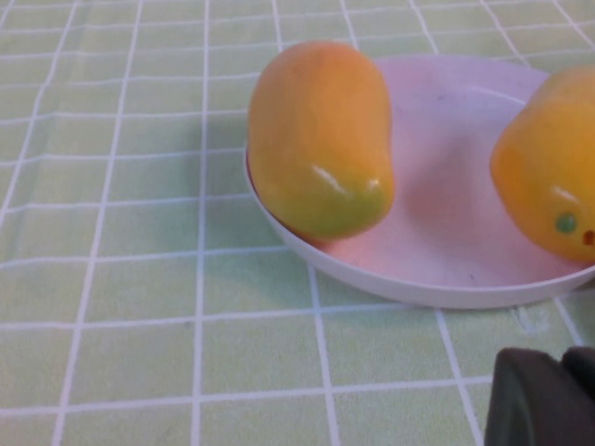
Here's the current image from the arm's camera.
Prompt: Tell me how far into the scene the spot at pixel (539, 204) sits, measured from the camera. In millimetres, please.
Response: It's 277 mm away.

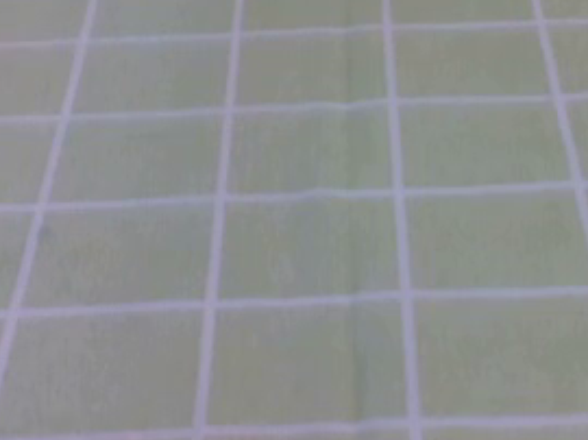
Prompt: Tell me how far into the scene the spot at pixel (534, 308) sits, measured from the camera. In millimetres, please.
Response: It's 344 mm away.

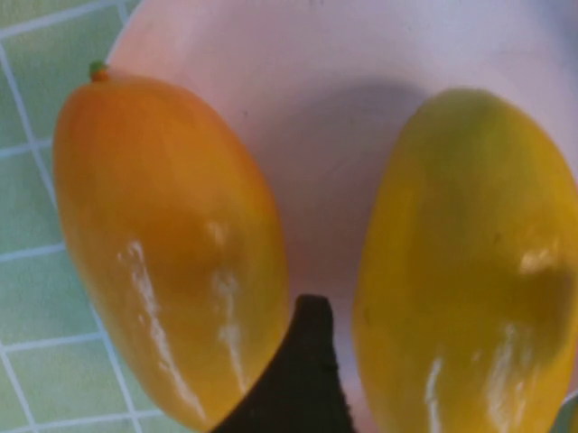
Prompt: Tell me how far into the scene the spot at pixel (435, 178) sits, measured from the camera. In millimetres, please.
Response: It's 122 mm away.

